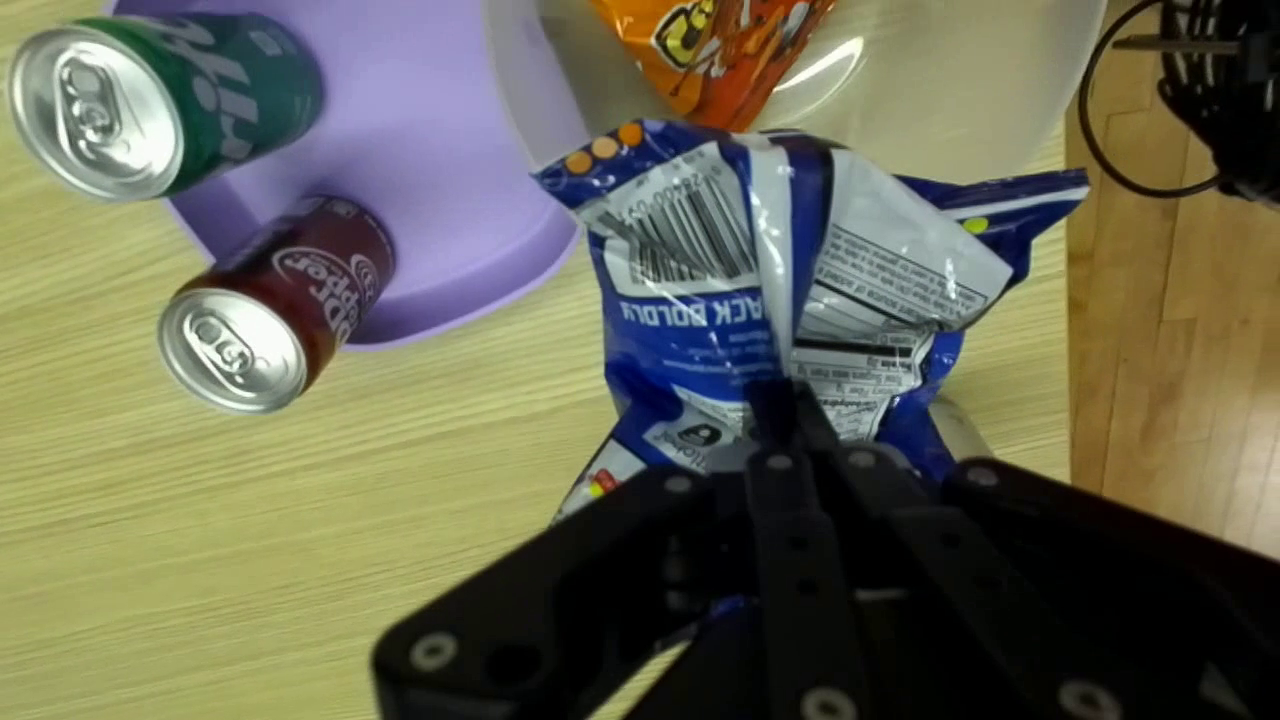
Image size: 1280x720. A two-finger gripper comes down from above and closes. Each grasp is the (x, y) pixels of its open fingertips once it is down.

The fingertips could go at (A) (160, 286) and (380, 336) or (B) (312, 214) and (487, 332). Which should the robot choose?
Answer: A

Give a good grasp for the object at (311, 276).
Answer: [[187, 246], [348, 377]]

